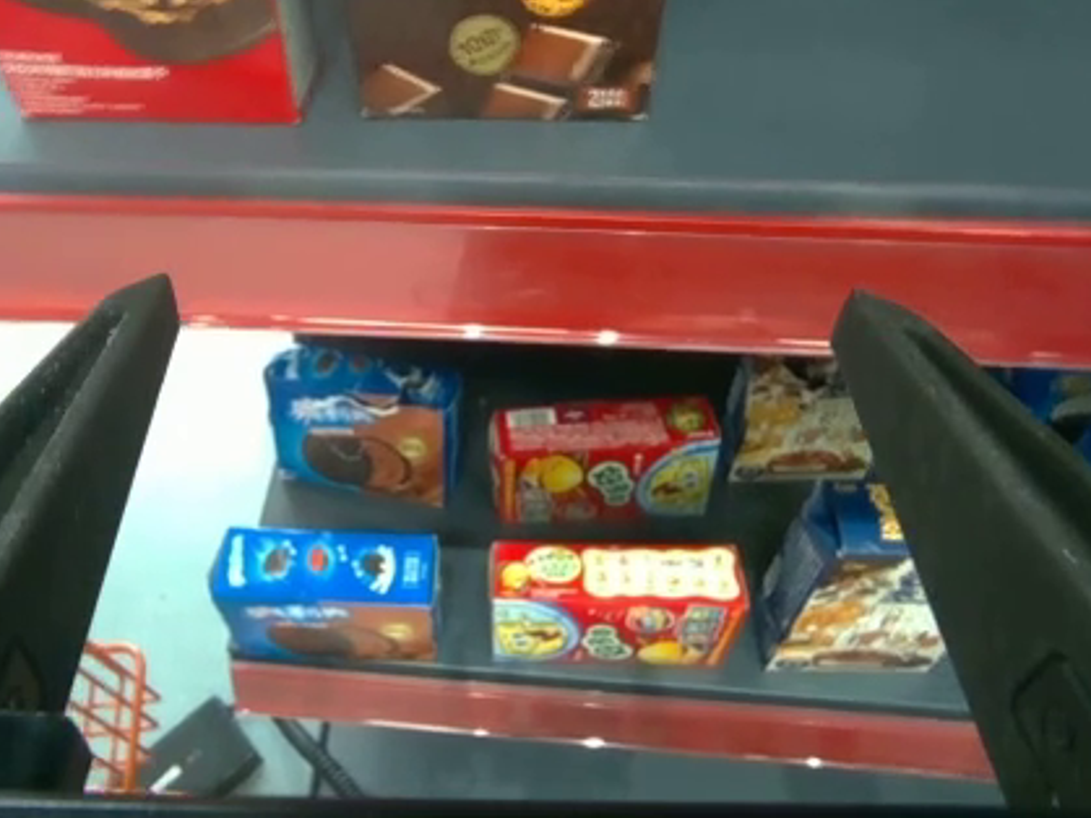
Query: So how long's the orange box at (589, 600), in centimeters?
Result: 15 centimeters.
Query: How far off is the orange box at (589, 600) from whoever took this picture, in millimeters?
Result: 507 millimeters.
